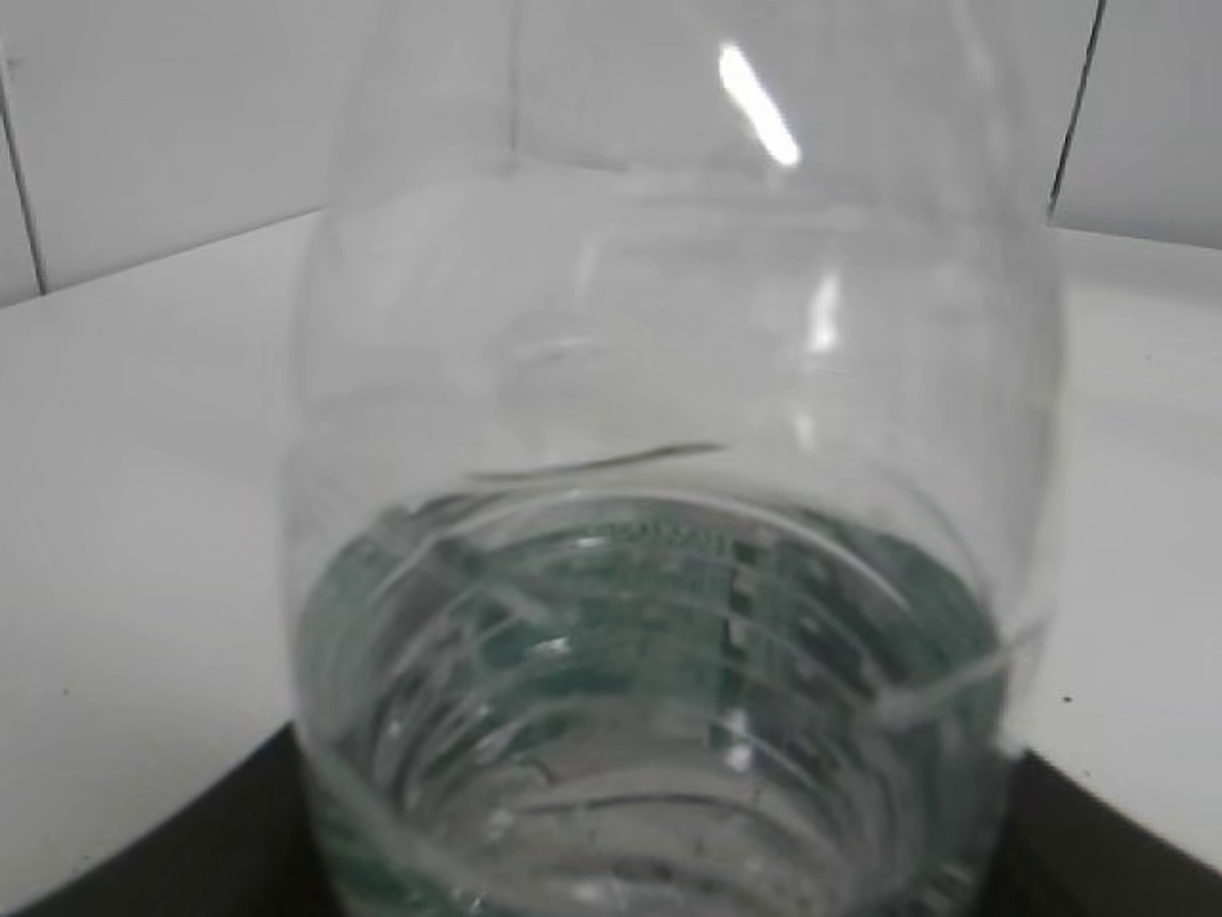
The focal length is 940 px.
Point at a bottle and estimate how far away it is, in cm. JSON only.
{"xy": [673, 463], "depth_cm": 30.9}
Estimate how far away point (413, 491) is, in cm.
27.7
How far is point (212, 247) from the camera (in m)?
0.479
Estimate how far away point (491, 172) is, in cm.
51.7
